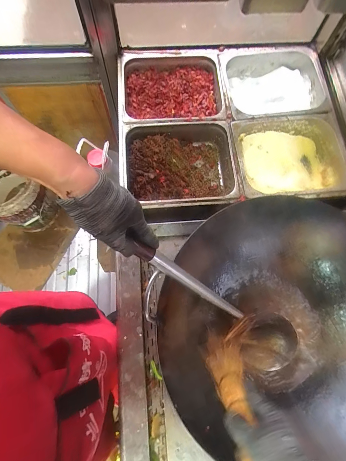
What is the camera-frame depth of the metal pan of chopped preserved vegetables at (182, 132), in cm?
77.1
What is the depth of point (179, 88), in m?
0.801
